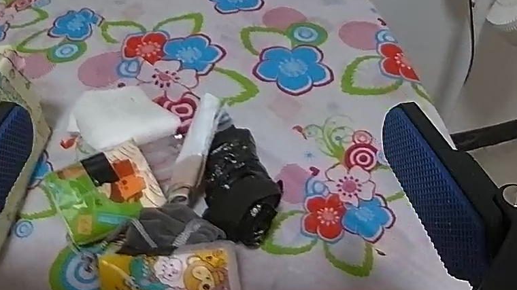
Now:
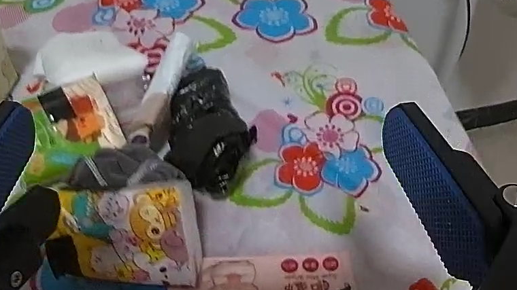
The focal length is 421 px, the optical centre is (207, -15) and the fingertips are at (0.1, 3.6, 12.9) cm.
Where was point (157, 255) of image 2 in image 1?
out of view
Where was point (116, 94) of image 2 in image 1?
[152, 153]
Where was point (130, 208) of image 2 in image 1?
[184, 269]
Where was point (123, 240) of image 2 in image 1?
out of view
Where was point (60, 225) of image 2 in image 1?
[119, 284]
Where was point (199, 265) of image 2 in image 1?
out of view
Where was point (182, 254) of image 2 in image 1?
out of view
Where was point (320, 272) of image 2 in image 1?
out of view
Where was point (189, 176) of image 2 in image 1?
[229, 235]
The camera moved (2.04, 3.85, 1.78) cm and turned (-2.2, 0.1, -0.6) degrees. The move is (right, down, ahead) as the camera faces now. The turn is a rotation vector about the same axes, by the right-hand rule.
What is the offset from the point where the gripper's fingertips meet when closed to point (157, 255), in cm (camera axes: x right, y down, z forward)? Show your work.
Same point in image 1: out of view, so can't triangulate
Estimated depth: about 16.2 cm
Right of the camera: about -2.3 cm
Down from the camera: about 12.3 cm
From the fingertips = (right, down, depth) - fingertips = (-2.3, 12.3, 16.2) - (0.1, 3.6, 12.9) = (-2.4, 8.7, 3.3) cm
Between the fingers? no
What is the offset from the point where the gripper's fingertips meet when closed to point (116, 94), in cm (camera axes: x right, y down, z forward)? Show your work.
Same point in image 1: (152, 153)
Lens distortion: too large to triangulate
Estimated depth: about 28.6 cm
Right of the camera: about -6.5 cm
Down from the camera: about 7.7 cm
From the fingertips = (right, down, depth) - fingertips = (-6.5, 7.7, 28.6) - (0.1, 3.6, 12.9) = (-6.6, 4.1, 15.7) cm
Between the fingers? no
